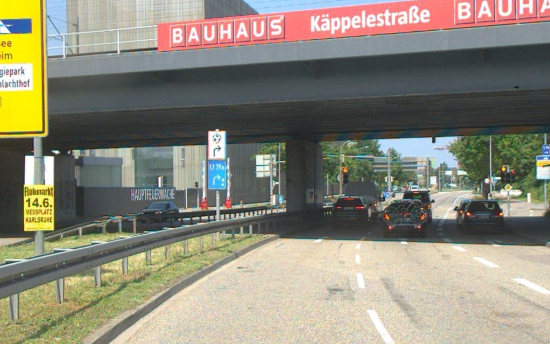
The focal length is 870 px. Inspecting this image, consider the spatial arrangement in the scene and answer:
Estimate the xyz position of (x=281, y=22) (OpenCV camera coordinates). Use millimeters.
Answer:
(202, -5067, 31263)

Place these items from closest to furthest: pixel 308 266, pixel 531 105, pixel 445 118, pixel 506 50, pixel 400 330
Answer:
pixel 400 330 < pixel 308 266 < pixel 506 50 < pixel 531 105 < pixel 445 118

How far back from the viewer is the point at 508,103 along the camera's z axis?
34.4 metres

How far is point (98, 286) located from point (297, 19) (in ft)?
62.5

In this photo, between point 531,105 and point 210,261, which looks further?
point 531,105

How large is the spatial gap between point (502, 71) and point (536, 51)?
4.21ft

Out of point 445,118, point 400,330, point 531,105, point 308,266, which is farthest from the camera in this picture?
point 445,118

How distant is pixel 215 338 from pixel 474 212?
104 ft

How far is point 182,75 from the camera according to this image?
34744 millimetres

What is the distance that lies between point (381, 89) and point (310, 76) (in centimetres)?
277

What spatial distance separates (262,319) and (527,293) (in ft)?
20.3

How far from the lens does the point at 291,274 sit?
60.8ft

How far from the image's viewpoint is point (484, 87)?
31.0 m

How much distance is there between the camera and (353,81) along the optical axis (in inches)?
1281

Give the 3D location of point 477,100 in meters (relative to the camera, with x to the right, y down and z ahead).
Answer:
(7.66, -2.56, 33.41)

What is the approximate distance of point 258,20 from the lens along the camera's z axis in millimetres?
31555

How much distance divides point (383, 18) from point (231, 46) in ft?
18.4

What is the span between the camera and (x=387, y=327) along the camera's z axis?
11.3m

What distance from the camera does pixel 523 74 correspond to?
30599 millimetres

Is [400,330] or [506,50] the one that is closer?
[400,330]

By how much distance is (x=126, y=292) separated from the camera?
13.0 m

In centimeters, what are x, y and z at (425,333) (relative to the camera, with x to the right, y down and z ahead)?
(189, 193, 1093)

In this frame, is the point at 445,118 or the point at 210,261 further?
the point at 445,118
